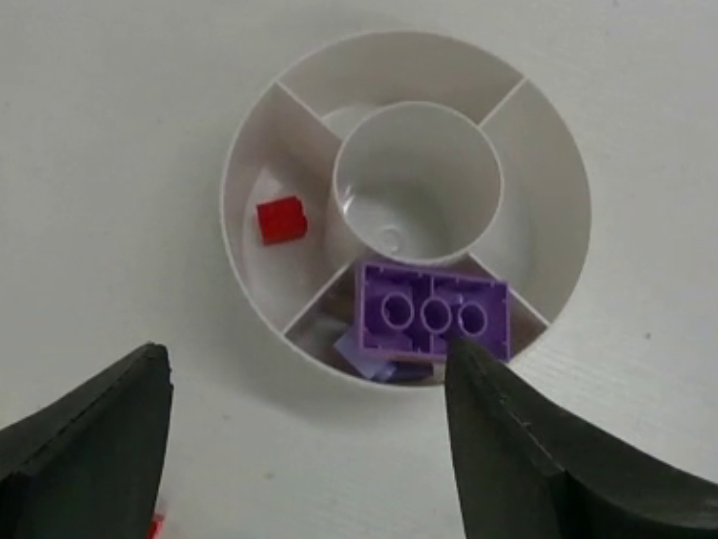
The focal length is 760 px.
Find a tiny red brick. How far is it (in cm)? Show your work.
Pixel: (279, 220)
Opposite edges: (258, 226), (304, 215)
Size in pixels = sqrt((304 - 258)**2 + (226 - 215)**2) = 47 px
Physical size ~ 2.2 cm
Distance = focal length * physical size / size in pixels = 760 * 2.2 / 47 = 35.6 cm
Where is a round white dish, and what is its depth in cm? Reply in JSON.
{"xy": [392, 75], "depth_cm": 32.6}
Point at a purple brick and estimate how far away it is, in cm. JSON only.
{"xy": [432, 312], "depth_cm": 27.7}
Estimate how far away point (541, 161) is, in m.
0.326
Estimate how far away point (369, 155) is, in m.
0.300
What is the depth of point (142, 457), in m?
0.125
